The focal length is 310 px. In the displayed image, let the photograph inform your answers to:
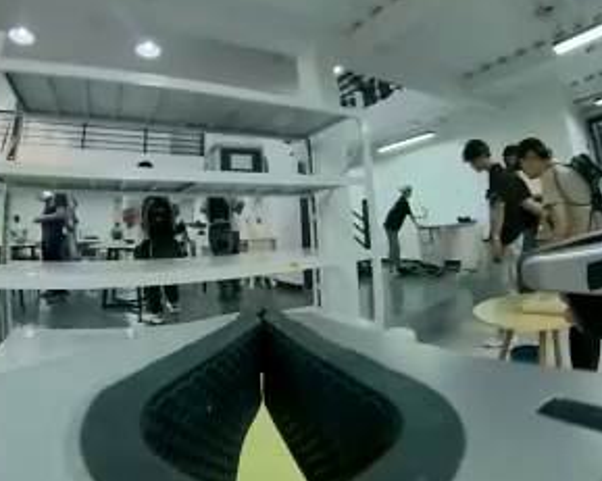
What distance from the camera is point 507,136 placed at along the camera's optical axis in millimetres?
4229

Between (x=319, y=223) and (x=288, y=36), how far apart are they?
1.471 metres

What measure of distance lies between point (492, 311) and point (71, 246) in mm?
4179

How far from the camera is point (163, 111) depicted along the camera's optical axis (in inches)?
58.27

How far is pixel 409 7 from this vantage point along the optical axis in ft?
6.368

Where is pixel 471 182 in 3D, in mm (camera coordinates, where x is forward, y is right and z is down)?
(4802, 2735, -815)

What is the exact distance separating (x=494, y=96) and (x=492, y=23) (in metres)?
1.883

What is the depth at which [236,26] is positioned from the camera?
1.876 m

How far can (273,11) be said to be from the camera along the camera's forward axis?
2029 mm

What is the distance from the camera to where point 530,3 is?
1975 millimetres

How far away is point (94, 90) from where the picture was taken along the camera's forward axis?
1.133 m

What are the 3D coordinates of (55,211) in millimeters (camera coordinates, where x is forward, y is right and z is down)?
(3109, -2899, -204)

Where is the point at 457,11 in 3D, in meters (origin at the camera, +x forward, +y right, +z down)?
(2.151, 1.430, -1.851)

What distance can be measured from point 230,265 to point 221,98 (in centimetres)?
80.2

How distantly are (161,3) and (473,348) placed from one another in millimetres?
3576

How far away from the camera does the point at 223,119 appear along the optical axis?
1699 mm

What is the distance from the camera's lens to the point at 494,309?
58.97 inches
